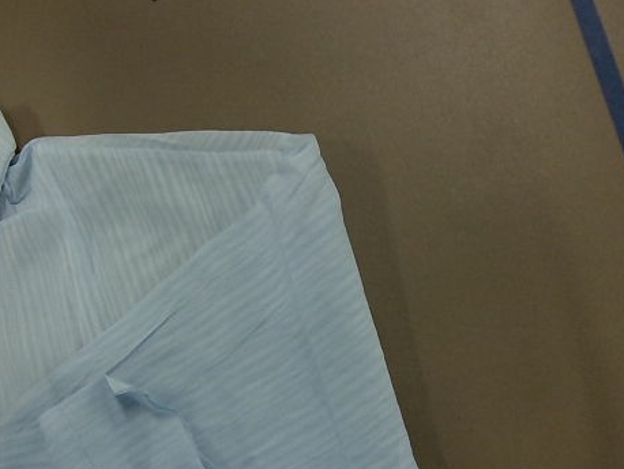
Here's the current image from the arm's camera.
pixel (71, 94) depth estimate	37 cm.
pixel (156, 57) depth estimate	36 cm.
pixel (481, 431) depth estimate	29 cm.
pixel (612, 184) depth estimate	30 cm.
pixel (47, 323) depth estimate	34 cm.
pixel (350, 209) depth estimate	32 cm.
